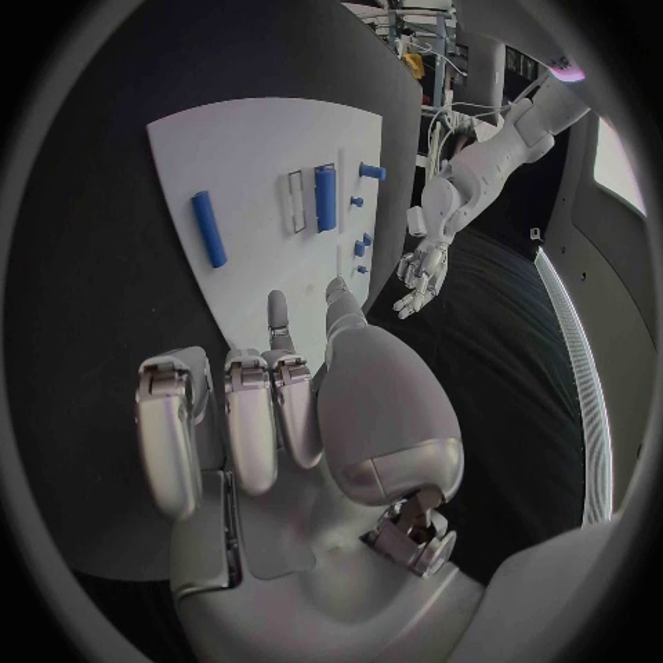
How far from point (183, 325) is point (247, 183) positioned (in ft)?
0.39

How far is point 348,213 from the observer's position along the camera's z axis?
11.40 inches

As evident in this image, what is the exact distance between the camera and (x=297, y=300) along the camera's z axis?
26.7 centimetres

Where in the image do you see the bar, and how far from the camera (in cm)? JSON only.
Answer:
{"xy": [209, 228], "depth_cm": 11.6}

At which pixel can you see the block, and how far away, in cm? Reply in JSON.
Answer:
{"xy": [326, 198], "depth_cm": 19.6}

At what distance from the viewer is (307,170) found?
0.19 metres

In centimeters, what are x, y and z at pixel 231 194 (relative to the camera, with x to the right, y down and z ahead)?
(-8.3, -9.6, 13.2)

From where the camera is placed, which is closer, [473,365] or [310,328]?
[310,328]

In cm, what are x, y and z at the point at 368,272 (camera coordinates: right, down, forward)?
(11.3, -12.7, 48.9)

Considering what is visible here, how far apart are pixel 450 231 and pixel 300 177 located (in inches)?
13.54

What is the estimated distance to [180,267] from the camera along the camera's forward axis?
0.12m

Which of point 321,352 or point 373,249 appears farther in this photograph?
point 373,249

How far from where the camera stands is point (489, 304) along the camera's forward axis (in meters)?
1.13

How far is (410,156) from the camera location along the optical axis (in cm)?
48.9

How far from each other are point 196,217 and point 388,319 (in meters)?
0.99

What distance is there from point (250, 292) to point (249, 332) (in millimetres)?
40

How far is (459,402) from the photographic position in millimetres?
730

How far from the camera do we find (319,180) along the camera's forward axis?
184 mm

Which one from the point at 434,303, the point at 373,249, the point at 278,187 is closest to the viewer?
the point at 278,187
